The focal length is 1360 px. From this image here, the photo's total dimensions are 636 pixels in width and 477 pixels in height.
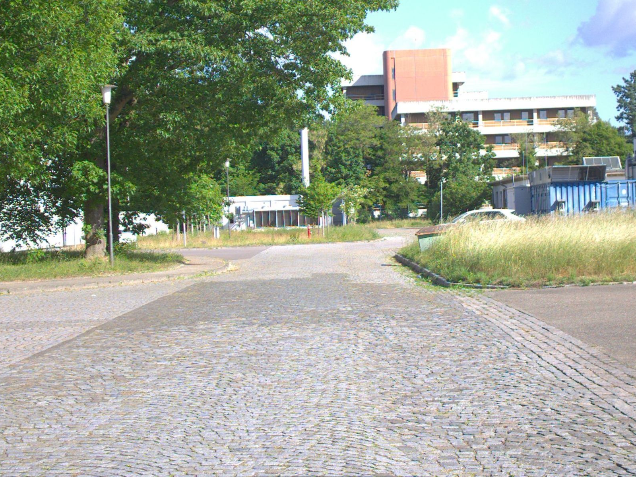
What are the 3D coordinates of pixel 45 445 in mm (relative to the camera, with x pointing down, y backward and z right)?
(1402, -9266, -1851)

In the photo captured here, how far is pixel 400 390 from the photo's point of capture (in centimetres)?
1205

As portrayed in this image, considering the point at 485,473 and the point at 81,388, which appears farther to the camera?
the point at 81,388

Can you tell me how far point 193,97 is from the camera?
5209 cm

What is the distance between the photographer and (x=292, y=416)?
415 inches

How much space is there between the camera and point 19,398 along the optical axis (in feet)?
38.7

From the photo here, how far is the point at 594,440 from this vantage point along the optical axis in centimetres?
921

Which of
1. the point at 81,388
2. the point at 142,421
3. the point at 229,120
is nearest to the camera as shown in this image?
the point at 142,421

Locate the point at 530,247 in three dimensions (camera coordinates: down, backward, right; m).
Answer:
(0.18, -29.03, 4.53)

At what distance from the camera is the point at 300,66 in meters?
43.2

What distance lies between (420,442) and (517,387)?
3030 mm

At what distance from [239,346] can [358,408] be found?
17.2 feet

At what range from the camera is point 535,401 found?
11.1m

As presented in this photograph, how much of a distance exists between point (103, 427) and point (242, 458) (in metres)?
1.81

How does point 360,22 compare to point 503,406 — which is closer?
point 503,406

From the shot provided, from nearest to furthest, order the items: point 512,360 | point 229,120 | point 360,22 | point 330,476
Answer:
point 330,476, point 512,360, point 360,22, point 229,120

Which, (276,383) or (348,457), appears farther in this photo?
(276,383)

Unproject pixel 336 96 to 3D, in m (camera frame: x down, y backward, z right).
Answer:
(-4.51, -43.61, 0.60)

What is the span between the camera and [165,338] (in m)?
17.4

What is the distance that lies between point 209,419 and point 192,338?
7.05m

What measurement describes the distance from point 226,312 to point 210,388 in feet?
33.5

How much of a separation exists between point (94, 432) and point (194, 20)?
108 feet

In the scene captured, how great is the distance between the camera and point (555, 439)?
9199 mm
